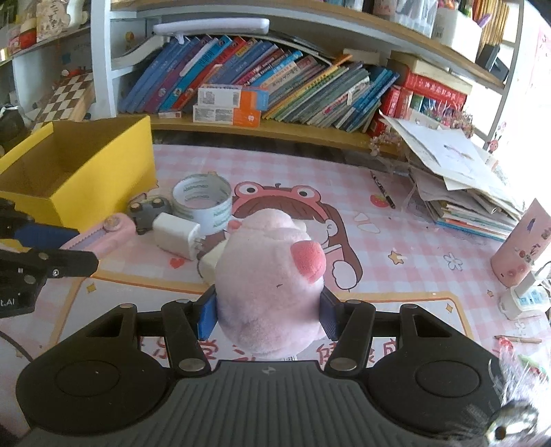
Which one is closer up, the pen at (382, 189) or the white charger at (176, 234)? The white charger
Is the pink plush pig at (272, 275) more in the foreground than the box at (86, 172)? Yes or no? Yes
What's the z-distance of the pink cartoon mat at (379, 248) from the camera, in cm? 35 cm
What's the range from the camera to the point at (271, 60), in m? 0.46 m
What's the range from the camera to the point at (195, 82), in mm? 497 mm
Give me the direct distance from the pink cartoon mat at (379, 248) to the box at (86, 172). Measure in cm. 39 cm
